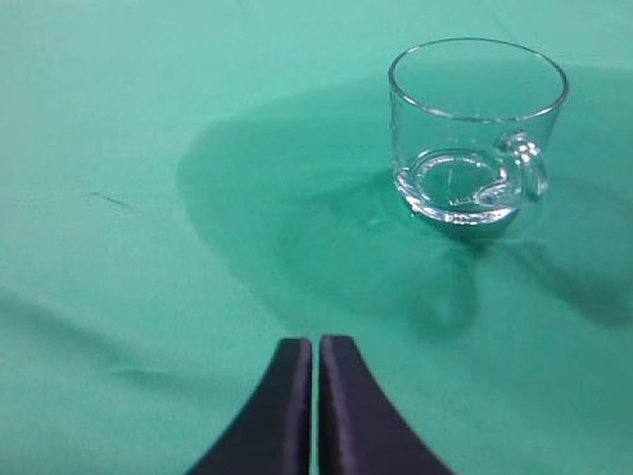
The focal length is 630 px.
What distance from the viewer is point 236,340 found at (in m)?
0.288

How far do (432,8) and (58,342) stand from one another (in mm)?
431

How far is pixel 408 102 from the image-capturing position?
308 mm

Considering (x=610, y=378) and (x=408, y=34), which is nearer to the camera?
(x=610, y=378)

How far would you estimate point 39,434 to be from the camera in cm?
25.6

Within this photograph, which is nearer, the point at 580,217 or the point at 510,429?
the point at 510,429

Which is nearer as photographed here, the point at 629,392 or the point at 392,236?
the point at 629,392

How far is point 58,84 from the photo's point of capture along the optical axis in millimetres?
474

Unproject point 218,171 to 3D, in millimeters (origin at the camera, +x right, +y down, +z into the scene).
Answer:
(-61, -41, 391)

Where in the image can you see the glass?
(476, 135)

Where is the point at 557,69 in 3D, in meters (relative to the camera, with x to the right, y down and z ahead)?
(0.123, -0.086, 0.324)

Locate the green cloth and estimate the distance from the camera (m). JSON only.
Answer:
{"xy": [87, 186], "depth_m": 0.379}

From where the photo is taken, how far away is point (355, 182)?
0.380 meters

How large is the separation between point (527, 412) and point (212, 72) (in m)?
0.348

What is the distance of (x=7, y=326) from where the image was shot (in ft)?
0.974

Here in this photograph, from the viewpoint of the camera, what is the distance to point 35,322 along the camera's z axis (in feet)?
0.979

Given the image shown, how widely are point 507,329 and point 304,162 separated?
168mm

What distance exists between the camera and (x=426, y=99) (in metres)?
0.358

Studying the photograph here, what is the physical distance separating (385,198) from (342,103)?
0.112 metres
